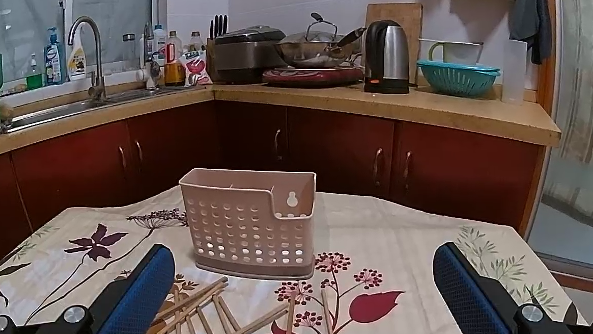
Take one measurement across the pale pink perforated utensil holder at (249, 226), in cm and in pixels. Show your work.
True size ≈ 16.1 cm
Opposite edges: (245, 277), (249, 170)
Apparent size = √((249 − 245)² + (277 − 170)²) = 107 px
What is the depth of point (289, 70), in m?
1.137
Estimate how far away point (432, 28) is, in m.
1.137
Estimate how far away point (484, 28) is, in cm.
100.9
